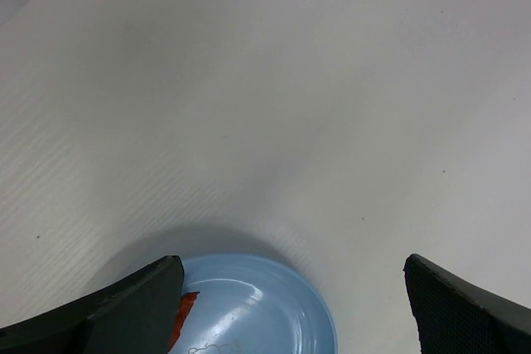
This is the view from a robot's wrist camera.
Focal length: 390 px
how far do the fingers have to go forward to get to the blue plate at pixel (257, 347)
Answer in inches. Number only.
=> 1.5
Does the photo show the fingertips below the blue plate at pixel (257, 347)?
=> no
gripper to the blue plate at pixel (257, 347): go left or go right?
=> left
